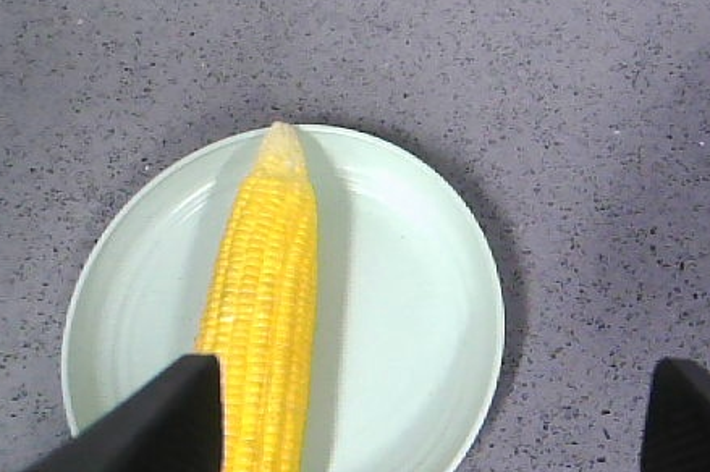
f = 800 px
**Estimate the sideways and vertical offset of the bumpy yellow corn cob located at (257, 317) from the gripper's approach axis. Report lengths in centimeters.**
left by 7.0, down by 8.7

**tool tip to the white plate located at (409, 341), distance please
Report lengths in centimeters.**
24.4

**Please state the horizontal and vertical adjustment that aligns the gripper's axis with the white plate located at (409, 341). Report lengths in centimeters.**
left by 0.9, down by 11.4

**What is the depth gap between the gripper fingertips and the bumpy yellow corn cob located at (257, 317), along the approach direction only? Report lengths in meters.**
0.189

